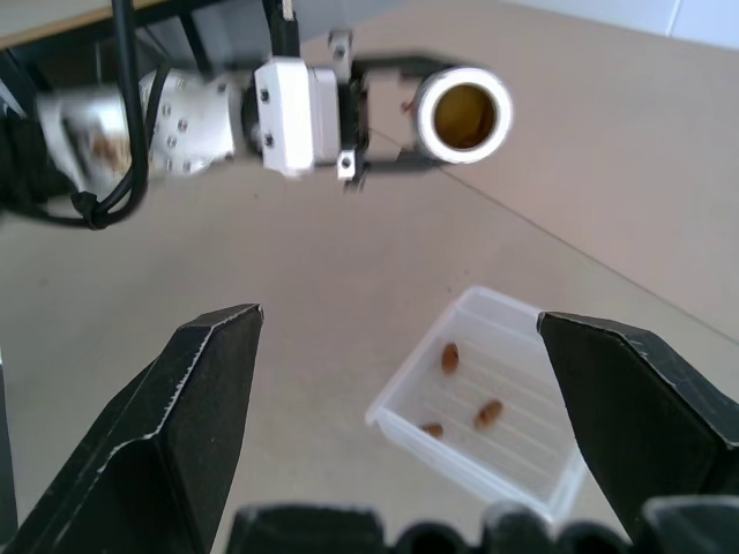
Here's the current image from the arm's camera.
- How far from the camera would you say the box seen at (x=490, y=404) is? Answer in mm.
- 266 mm from the camera.
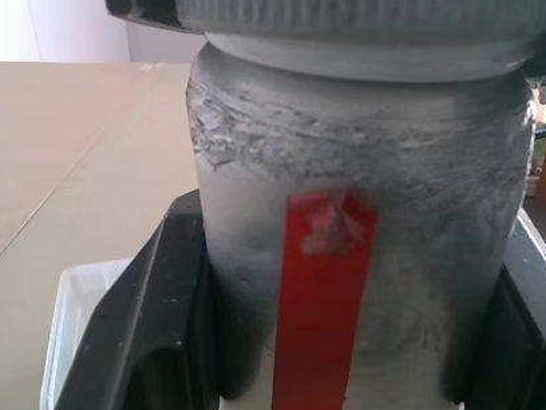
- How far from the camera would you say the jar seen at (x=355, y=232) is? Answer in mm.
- 57 mm from the camera.
